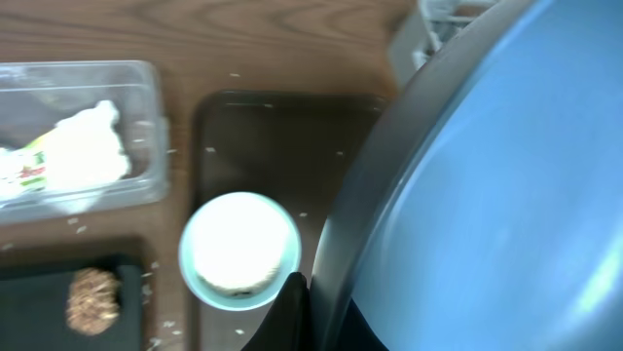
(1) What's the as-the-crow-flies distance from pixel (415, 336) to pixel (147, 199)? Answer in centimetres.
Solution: 32.8 centimetres
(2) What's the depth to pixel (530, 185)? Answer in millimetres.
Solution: 133 millimetres
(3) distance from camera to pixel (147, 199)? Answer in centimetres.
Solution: 36.0 centimetres
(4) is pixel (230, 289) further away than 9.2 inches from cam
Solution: yes
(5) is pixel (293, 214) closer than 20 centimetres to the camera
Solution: no
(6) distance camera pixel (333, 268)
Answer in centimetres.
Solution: 7.2 centimetres
